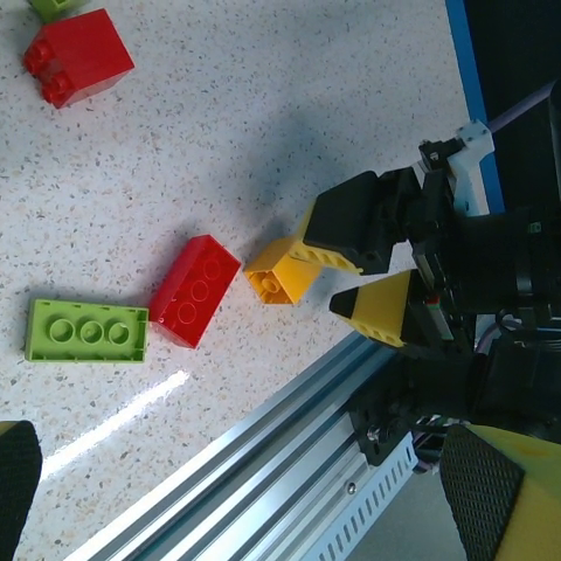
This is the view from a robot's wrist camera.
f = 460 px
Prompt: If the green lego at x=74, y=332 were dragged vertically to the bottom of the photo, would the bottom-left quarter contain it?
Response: yes

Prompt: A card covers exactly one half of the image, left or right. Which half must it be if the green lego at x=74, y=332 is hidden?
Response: left

